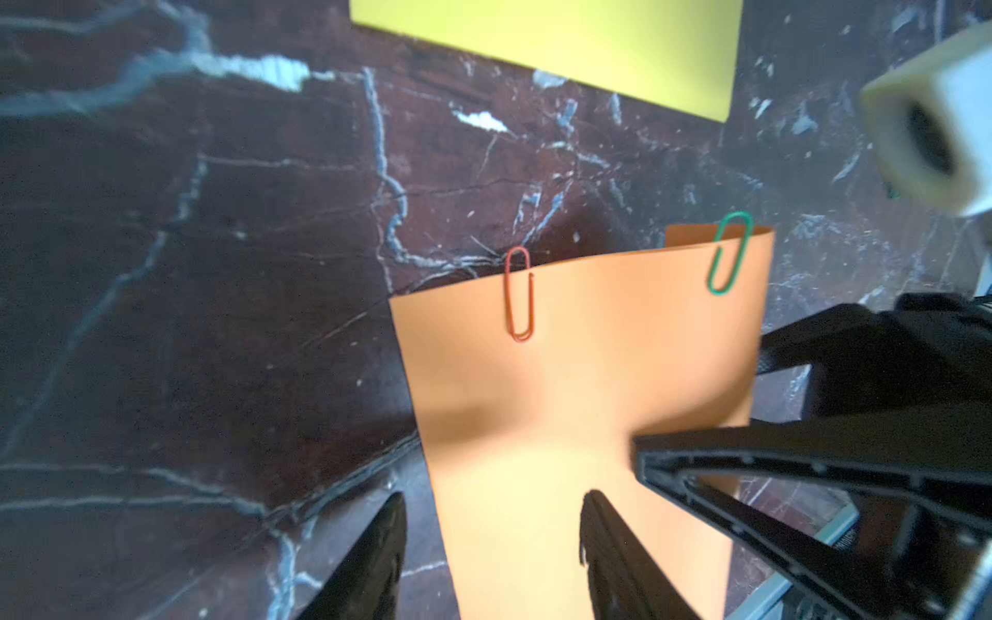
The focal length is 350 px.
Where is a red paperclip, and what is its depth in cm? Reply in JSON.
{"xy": [518, 337], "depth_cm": 10.9}
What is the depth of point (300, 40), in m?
0.08
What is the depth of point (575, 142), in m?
0.12
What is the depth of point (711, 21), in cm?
13.3
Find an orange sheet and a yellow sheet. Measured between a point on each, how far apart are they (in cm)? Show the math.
Orange sheet: at (638, 358), depth ≈ 11.1 cm
Yellow sheet: at (656, 50), depth ≈ 12.3 cm
Gap across the image ≈ 10.1 cm
Depth gap = 12.3 - 11.1 = 1.2 cm
Total distance = sqrt(gap across the image^2 + depth gap^2) = sqrt(10.1^2 + 1.2^2) = 10.2 cm
